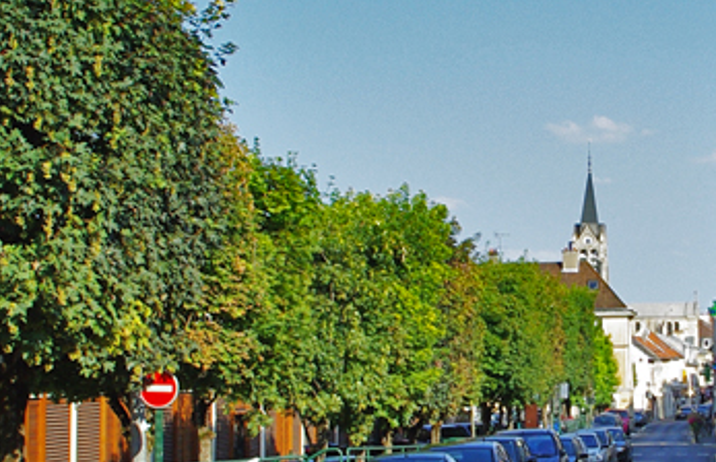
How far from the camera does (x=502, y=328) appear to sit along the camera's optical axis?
64.0 meters

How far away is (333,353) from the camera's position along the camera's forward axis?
31.5m

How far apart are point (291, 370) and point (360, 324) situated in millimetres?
4998

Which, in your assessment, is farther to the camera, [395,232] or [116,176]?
[395,232]

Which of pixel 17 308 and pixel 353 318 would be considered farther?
pixel 353 318

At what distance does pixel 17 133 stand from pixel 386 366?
20.2 m

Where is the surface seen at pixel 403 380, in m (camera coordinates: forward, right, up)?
(37.46, 1.08, -3.54)

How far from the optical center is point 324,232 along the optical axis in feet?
109

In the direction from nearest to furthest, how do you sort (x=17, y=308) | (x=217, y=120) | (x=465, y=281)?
(x=17, y=308) < (x=217, y=120) < (x=465, y=281)

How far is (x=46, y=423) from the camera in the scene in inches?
1174

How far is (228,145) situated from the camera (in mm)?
20863

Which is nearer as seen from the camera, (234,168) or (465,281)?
(234,168)

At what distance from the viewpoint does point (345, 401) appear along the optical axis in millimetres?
32894

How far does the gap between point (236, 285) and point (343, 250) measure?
34.3ft

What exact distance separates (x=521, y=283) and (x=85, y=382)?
4701 centimetres

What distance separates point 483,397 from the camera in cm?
6356

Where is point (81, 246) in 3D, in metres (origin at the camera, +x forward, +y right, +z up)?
(16.05, -2.77, -0.16)

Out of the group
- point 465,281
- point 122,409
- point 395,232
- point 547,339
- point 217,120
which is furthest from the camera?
point 547,339

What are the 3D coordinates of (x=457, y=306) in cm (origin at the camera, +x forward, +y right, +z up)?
(4924, 309, -235)

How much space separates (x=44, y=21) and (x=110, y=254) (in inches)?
98.7

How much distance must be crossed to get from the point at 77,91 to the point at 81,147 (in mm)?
555

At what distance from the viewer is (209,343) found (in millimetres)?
20601

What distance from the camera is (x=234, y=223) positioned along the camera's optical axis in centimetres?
2319
